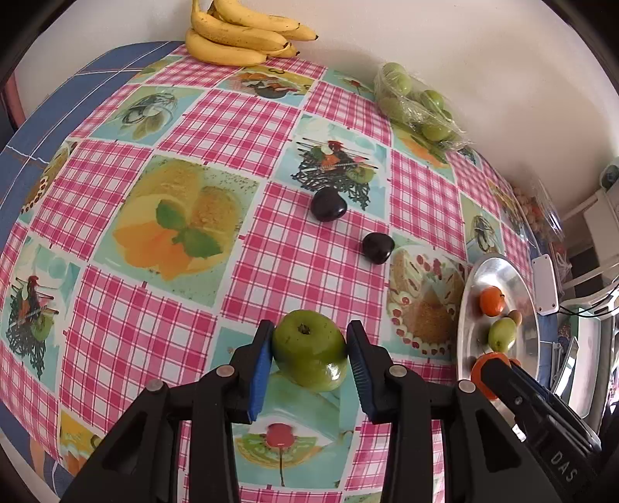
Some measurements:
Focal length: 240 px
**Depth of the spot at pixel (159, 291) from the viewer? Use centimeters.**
14.6 centimeters

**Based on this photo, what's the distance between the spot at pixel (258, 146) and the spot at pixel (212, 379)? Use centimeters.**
21.3 centimeters

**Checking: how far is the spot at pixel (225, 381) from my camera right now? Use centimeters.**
7.3 centimeters

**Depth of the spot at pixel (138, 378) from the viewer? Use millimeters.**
120 millimeters

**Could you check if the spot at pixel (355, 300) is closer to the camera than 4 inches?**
No

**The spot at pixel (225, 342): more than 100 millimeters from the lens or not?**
Yes

